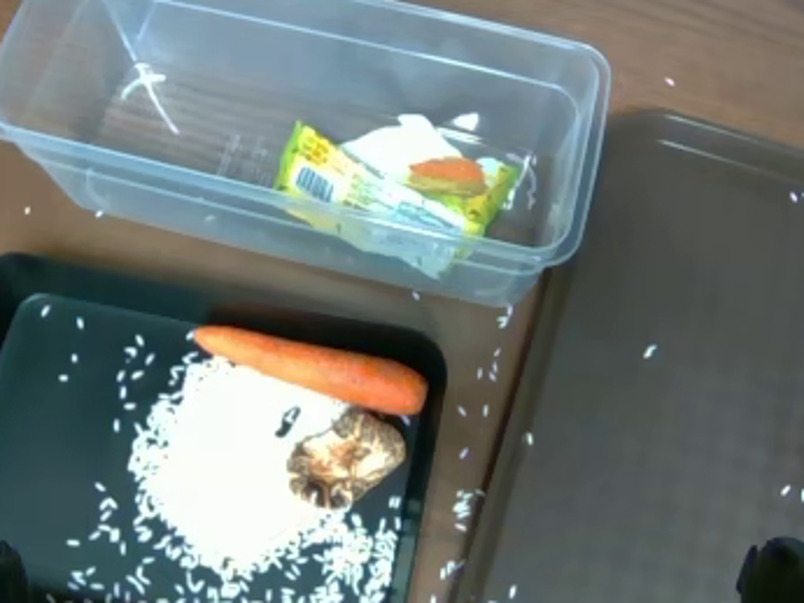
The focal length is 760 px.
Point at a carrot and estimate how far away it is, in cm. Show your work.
Location: (355, 378)
Endpoints: (195, 338), (425, 396)
Size in the image = √((425 - 195)² + (396 - 338)²) = 237 px
Physical size ≈ 13.5 cm
Distance from the camera = focal length × physical size / size in the image = 760 × 13.5 / 237 = 43.3 cm
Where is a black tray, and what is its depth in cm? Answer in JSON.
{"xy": [24, 464], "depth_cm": 41.8}
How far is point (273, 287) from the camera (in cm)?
45.8
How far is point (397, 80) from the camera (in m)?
0.47
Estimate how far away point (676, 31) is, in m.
0.53
